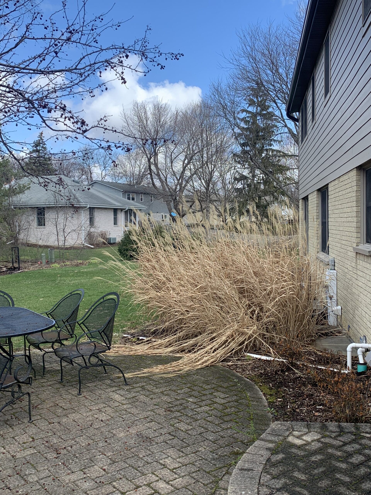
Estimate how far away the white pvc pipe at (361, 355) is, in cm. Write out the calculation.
Opposite edges: (361, 347), (360, 363)
Actual size: about 16.1 cm
Size in the image = sqrt((361 - 360)^2 + (363 - 347)^2) = 16 px
Focal length: about 430 px
Depth = focal length * actual size / size in the image = 430 * 16.1 / 16 = 432.7 cm
